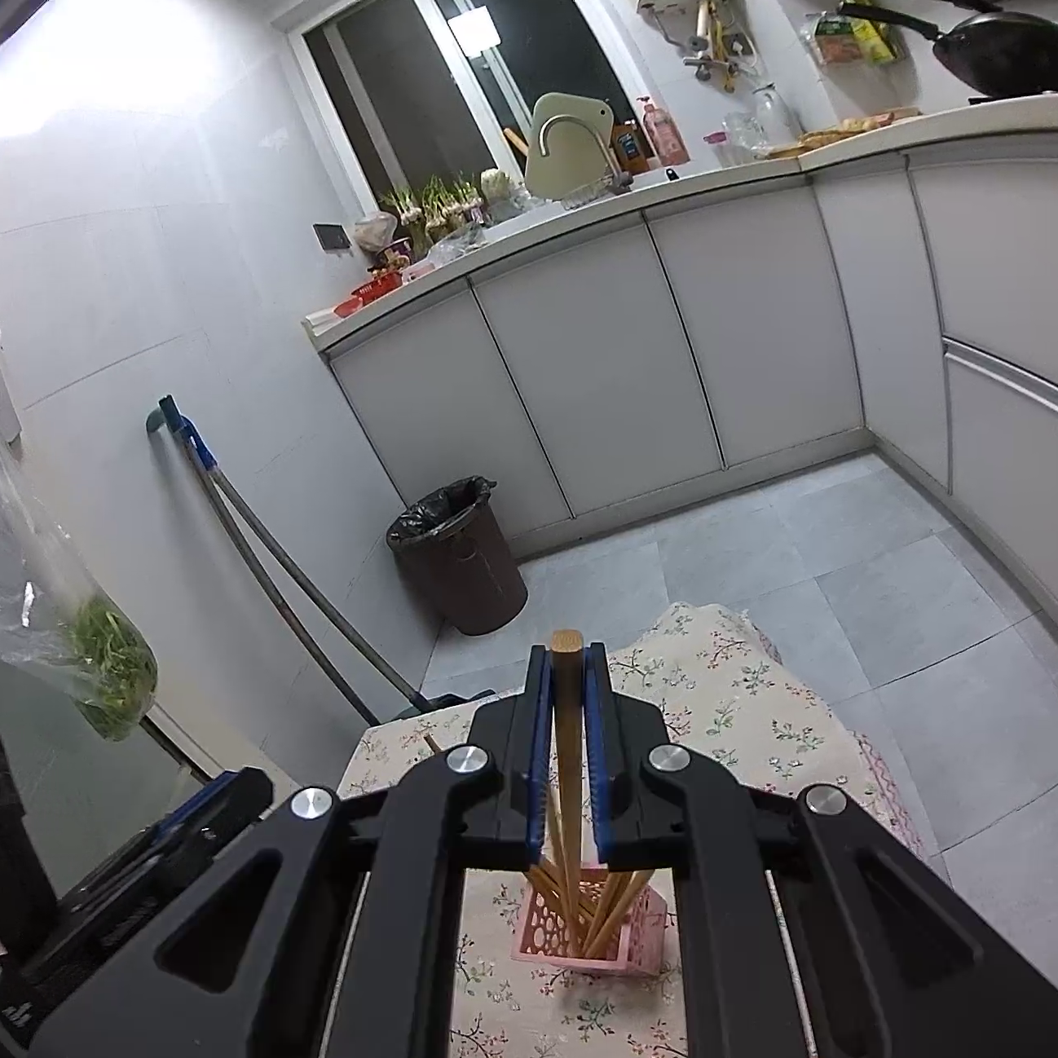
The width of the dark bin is 234 mm.
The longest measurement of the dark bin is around 362 mm.
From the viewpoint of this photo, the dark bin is 1028 mm away.
